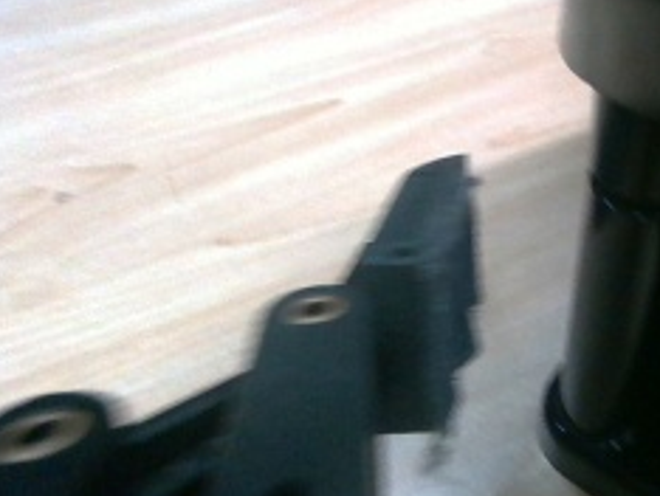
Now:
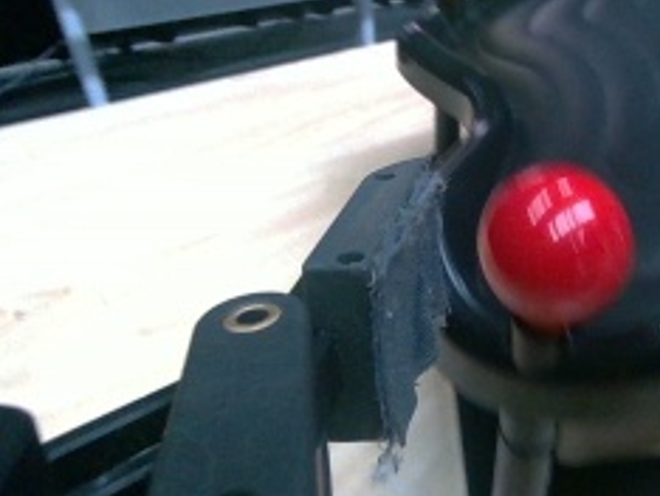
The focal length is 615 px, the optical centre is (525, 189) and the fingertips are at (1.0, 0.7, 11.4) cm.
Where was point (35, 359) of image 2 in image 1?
[71, 264]
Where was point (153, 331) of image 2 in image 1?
[227, 240]
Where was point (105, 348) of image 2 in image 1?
[163, 259]
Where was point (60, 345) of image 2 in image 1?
[104, 248]
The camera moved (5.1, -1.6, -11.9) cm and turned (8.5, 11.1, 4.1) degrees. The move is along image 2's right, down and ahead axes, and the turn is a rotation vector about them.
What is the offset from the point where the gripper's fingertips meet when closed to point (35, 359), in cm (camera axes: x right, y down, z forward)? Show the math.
Same point in image 1: (71, 264)
Lens distortion: small
Corrected for the turn = (71, 264) rotated by (-8.5, -11.1, -4.1) degrees = (-159, 429)
Disparity in x = -159 - 35 = -194 px
Pixels from centre = -159 - 525 = -684 px
Depth = (focal length · move right - pixels from centre · move ahead) / disparity = (615 · 5.1 - (-684) · (-11.9)) / (-194) = (3136.5 - 8139.6) / (-194) = -5003.1 / (-194) = 25.8 cm
Right of the camera ≈ -20.8 cm
Down from the camera ≈ 7.2 cm
Offset = (right, down, depth) - fingertips = (-20.8, 7.2, 25.8) - (1.0, 0.7, 11.4) = (-21.8, 6.5, 14.4) cm
Is that point where the fingertips would close? no
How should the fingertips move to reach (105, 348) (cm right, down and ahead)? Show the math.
Same point in image 1: (163, 259)
Lens distortion: small
Corrected for the turn = (163, 259) rotated by (-8.5, -11.1, -4.1) degrees = (-27, 408)
Disparity in x = -27 - 105 = -132 px
Pixels from centre = -27 - 525 = -552 px
Depth = (focal length · move right - pixels from centre · move ahead) / disparity = (615 · 5.1 - (-552) · (-11.9)) / (-132) = (3136.5 - 6568.8) / (-132) = -3432.3 / (-132) = 26.0 cm
Right of the camera ≈ -18.0 cm
Down from the camera ≈ 6.8 cm
Offset = (right, down, depth) - fingertips = (-18.0, 6.8, 26.0) - (1.0, 0.7, 11.4) = (-19.0, 6.1, 14.6) cm
Is that point where the fingertips would close? no
